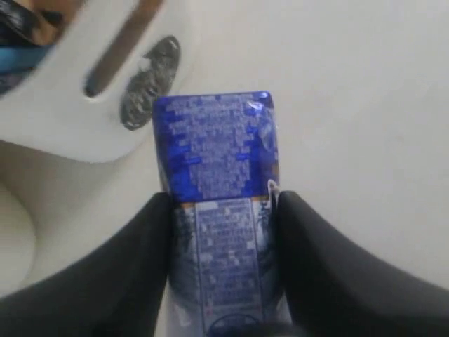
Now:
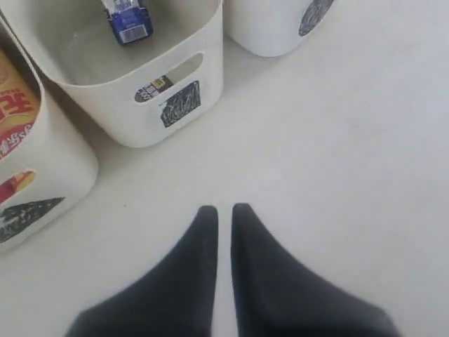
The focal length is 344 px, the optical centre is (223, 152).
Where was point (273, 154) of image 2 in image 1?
out of view
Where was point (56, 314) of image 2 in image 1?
out of view
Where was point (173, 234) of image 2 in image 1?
out of view
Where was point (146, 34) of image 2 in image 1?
out of view
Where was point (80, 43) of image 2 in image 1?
out of view
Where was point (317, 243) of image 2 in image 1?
out of view
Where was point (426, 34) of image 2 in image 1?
[360, 89]
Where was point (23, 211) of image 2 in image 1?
out of view
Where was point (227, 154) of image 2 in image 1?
out of view
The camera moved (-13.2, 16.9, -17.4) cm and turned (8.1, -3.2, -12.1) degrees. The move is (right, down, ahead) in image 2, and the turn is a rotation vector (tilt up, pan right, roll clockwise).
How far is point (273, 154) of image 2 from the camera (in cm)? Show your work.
Same point in image 1: out of view, so can't triangulate
Depth ~ 39.8 cm
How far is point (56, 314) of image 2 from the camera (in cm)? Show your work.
Same point in image 1: out of view, so can't triangulate
Depth ~ 34.2 cm
